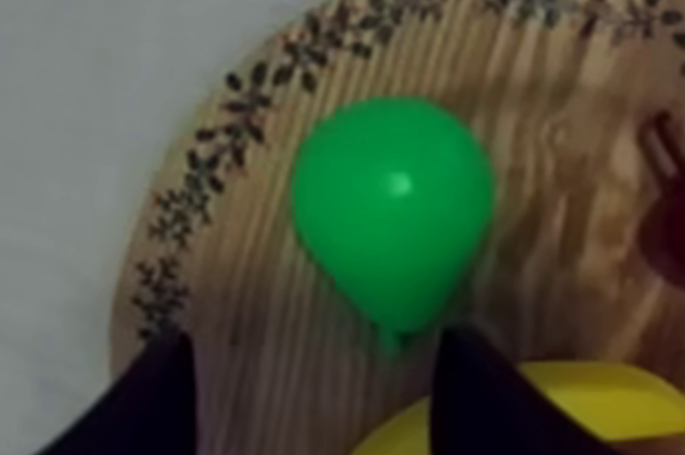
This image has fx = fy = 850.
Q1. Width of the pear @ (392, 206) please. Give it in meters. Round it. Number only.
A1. 0.07

